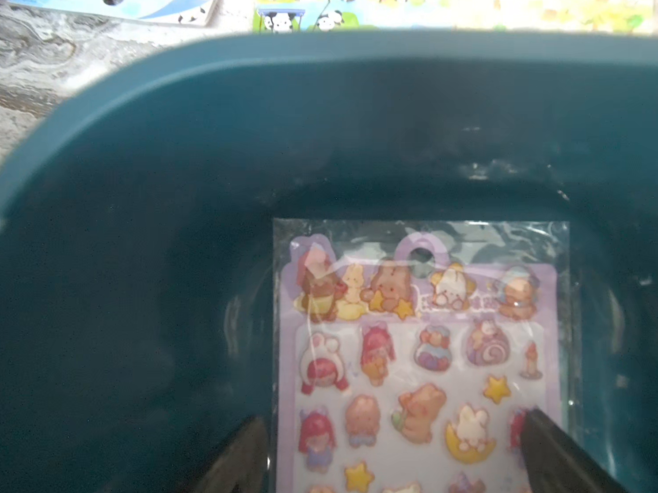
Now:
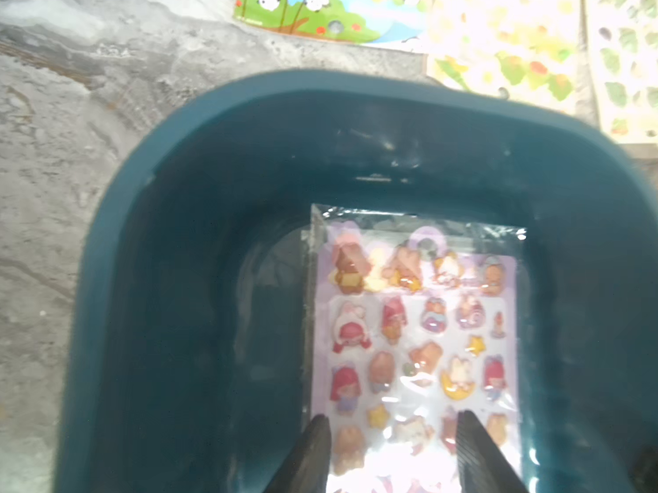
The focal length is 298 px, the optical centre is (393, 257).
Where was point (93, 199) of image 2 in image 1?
hidden
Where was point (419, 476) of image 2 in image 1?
out of view
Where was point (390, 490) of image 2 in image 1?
out of view
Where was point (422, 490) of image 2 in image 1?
out of view
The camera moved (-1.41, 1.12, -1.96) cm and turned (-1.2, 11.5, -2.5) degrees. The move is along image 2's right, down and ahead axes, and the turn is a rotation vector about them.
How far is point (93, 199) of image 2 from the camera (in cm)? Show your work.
In image 1: hidden, so can't triangulate
Depth by eye ≈ 12.0 cm
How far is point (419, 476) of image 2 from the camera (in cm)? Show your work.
In image 1: out of view, so can't triangulate
Depth by eye ≈ 11.3 cm
